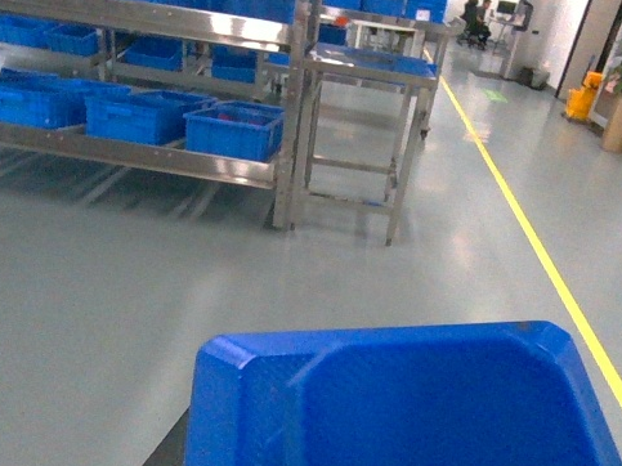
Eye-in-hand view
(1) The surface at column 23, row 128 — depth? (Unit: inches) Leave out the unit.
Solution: 86.2
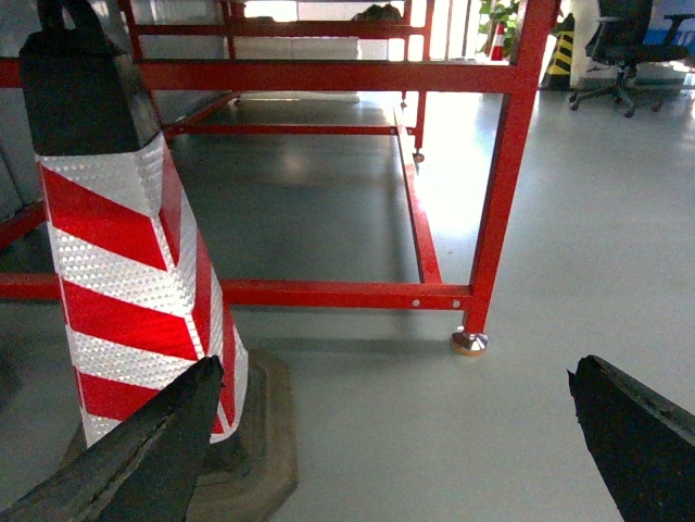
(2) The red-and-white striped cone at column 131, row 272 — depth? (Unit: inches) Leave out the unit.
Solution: 19.8
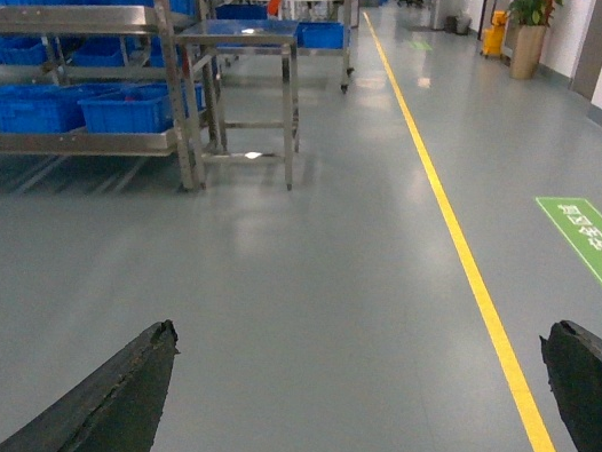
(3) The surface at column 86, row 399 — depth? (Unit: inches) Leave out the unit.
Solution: 2.9
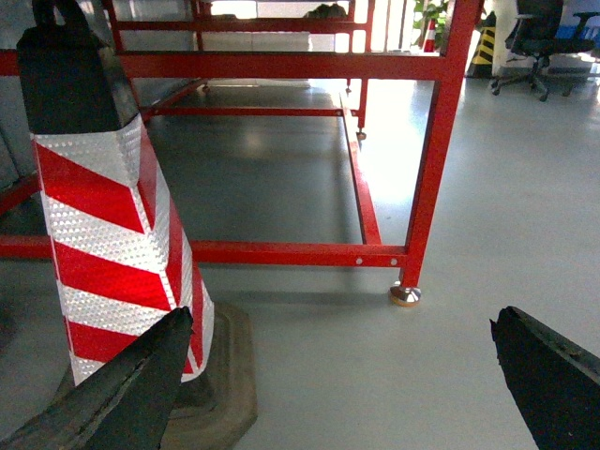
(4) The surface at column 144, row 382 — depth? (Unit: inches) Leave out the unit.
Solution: 3.0
